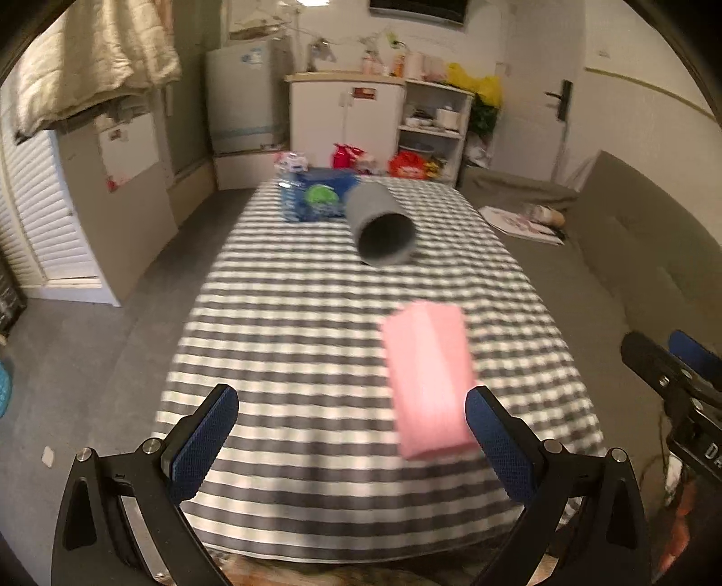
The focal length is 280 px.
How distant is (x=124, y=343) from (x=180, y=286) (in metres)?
0.345

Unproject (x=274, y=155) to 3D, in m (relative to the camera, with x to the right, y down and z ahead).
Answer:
(-0.501, -1.006, 1.582)

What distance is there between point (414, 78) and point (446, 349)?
200.2 cm

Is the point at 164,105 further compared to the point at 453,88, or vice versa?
the point at 453,88

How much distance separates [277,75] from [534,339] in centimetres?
195.4

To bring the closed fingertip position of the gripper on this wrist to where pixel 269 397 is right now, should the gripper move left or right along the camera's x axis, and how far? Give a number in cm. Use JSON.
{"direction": "left", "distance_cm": 6.1}

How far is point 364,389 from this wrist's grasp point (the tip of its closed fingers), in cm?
8.0

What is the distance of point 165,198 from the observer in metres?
1.147

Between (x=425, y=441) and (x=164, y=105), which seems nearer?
(x=425, y=441)

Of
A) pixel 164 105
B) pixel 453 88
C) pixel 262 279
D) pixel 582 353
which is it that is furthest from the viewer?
pixel 453 88

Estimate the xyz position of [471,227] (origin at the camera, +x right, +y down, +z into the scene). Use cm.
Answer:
(19.1, -12.8, 39.8)

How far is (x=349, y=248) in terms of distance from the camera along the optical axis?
1.100 ft

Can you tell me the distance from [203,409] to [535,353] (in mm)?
279

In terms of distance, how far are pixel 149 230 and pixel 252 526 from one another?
1411 mm

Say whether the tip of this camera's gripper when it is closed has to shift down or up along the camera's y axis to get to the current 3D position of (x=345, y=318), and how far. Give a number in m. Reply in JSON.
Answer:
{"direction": "up", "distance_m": 0.026}

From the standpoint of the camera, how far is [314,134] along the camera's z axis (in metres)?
1.586

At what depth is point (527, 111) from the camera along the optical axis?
1.183 m

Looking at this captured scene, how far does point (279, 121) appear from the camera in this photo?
1.504 meters

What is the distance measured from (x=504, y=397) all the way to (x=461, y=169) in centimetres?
220.4

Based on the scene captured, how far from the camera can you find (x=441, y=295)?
11.22 inches

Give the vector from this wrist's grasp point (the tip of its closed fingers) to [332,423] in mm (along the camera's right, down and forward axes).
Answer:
(-12, 46, 54)

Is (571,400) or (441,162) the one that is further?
(441,162)

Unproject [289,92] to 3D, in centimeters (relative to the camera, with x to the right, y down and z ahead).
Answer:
(-42.8, -151.4, 147.3)

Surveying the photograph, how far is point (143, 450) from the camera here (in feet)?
0.192

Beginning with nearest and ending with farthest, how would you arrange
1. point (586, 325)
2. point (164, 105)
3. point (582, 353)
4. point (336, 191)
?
point (336, 191)
point (582, 353)
point (586, 325)
point (164, 105)

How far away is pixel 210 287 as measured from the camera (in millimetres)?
275

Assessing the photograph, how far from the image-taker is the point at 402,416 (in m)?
0.158
